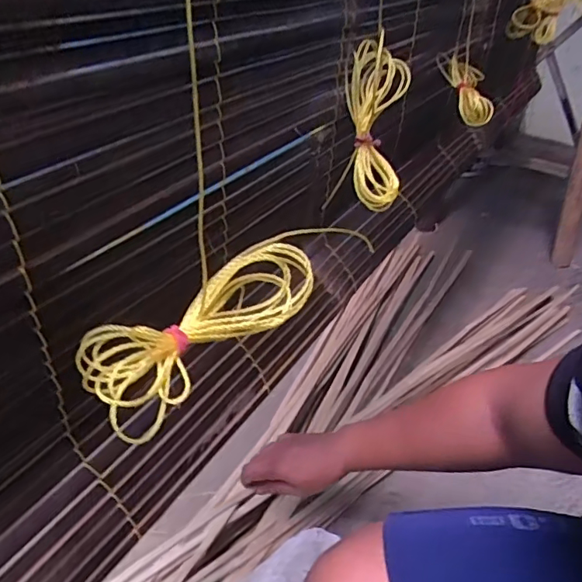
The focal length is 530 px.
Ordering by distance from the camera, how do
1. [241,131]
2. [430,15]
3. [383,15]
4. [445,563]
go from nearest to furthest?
[241,131], [445,563], [383,15], [430,15]

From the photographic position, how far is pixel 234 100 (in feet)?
1.127

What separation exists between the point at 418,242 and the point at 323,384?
755 millimetres

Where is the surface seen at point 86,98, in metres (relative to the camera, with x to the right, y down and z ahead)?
(-0.093, -0.088, 0.242)

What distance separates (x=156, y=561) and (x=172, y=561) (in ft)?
0.075

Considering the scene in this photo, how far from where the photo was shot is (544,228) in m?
2.003

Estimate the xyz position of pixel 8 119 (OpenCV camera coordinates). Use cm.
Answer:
(-11.4, -6.9, 21.4)

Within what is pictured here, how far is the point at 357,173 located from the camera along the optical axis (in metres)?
0.283

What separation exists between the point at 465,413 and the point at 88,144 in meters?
0.422

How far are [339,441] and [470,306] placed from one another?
98.4 centimetres

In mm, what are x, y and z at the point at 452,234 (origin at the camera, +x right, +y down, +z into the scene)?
(571, -199, 1886)

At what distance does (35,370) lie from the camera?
0.909 feet

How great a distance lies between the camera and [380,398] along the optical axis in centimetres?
111.9

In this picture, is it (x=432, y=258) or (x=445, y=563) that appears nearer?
(x=445, y=563)

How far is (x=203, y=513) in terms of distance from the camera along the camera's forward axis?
0.800 m

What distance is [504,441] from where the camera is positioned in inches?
19.48

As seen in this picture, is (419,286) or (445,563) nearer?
(445,563)

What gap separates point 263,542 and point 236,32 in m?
0.696

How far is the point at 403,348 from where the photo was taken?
4.164 feet

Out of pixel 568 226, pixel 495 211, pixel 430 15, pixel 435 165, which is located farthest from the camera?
pixel 495 211

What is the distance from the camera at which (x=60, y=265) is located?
0.875 feet

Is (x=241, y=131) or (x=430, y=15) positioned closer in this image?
(x=241, y=131)
